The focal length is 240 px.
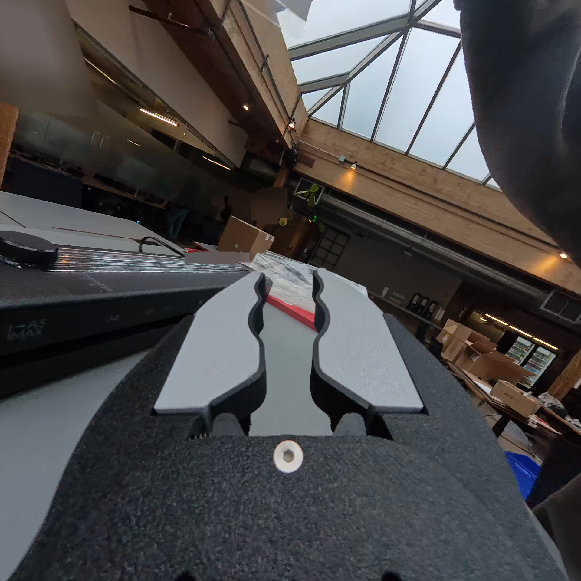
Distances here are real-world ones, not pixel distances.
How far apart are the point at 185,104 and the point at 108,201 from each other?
218.8 cm

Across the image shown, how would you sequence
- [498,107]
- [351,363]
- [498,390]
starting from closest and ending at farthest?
[351,363]
[498,107]
[498,390]

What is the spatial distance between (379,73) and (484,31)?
592.9cm

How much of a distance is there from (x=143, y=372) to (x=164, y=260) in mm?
254

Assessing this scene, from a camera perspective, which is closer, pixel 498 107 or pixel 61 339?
pixel 61 339

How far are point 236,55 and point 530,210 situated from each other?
4.437 m

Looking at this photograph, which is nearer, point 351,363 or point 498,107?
point 351,363

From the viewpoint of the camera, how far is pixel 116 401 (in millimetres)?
64

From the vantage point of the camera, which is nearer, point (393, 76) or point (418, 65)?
point (418, 65)

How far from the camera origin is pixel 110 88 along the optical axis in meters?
3.356

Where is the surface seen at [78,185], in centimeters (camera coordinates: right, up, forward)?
(-180.1, 89.4, 207.2)

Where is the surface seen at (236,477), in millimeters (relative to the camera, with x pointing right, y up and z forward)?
(-10, -36, 47)

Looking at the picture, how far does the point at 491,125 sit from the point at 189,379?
0.415 m

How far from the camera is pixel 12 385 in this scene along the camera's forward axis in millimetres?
139

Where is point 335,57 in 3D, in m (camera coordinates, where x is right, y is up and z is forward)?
(0.825, 4.276, 4.476)

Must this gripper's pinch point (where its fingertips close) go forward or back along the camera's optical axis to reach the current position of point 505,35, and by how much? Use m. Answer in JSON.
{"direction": "forward", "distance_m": 0.094}

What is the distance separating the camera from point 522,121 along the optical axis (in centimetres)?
25.4

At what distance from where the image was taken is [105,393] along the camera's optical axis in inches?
6.93

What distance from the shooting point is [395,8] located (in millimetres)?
3679

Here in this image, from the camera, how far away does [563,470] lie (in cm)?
32.8

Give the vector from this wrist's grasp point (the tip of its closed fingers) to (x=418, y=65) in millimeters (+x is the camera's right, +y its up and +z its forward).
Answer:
(2195, 3858, 4040)

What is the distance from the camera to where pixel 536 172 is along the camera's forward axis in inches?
10.33

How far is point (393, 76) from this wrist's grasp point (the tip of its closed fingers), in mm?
6108

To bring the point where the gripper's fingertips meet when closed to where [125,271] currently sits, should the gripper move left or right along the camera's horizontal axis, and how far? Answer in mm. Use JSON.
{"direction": "left", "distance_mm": 146}

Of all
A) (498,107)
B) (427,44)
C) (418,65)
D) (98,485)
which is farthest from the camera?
(418,65)

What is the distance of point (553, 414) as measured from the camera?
3.925m

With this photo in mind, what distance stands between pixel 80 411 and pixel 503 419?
3.948 m
